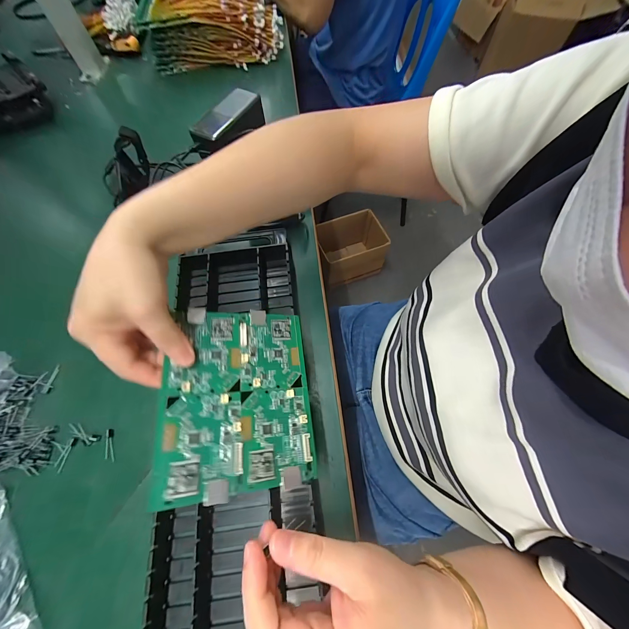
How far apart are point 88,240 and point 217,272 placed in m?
0.643

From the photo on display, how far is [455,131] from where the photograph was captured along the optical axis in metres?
0.205

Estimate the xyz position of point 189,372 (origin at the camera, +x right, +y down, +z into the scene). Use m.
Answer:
(-0.101, 0.046, 0.218)

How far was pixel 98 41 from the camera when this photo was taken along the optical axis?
22.82 inches

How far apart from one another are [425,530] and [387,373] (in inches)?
9.20

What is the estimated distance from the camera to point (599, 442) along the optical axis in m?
0.172

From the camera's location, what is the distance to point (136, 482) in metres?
0.268

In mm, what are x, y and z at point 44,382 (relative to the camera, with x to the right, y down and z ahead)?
(-309, 78, 311)

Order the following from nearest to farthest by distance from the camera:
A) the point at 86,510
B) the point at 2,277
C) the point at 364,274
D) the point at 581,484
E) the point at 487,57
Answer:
1. the point at 581,484
2. the point at 86,510
3. the point at 2,277
4. the point at 364,274
5. the point at 487,57

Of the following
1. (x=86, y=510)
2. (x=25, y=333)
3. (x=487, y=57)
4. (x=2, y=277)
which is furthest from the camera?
(x=487, y=57)

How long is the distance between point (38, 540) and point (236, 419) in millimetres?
236

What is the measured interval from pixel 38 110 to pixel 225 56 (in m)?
0.365

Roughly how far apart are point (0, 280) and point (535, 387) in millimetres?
1105

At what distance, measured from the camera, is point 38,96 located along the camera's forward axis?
1.654ft

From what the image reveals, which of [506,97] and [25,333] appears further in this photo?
[25,333]

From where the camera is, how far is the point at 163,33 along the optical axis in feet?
1.697

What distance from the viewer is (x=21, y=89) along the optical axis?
1.591 feet

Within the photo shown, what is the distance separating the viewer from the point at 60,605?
23.5 centimetres

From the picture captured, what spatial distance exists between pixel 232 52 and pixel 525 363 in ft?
2.445

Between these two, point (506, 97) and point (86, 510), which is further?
point (86, 510)

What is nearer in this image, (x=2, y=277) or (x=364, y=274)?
(x=2, y=277)

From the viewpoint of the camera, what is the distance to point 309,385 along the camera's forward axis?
0.302 meters

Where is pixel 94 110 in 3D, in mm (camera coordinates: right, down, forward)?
(-460, -426, 568)
